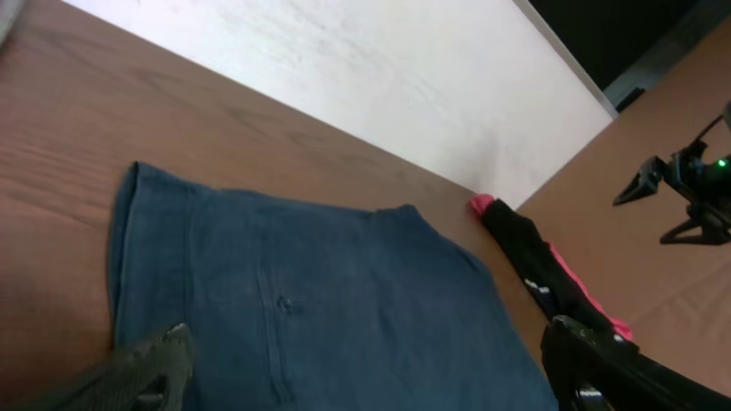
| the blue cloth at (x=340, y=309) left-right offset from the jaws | left 1.0in |
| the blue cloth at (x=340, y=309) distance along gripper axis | 8.2in |
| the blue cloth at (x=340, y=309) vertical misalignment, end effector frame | down 6.9in |
